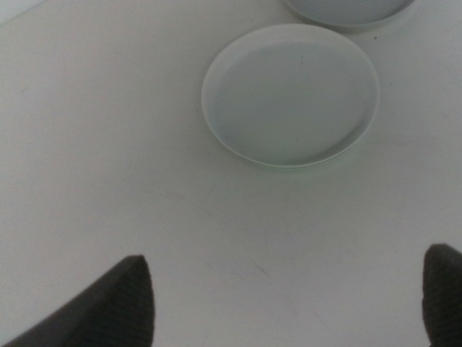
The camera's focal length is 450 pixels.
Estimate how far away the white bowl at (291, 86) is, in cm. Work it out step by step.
True size ≈ 19.4 cm
Edge pixels: (202, 96), (379, 96)
Apparent size = 379 − 202 = 177 px
Depth = focal length × true size / apparent size = 450 × 19.4 / 177 = 49.3 cm
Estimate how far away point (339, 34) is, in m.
0.53
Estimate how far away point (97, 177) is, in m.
0.47
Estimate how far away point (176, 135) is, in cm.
49.0
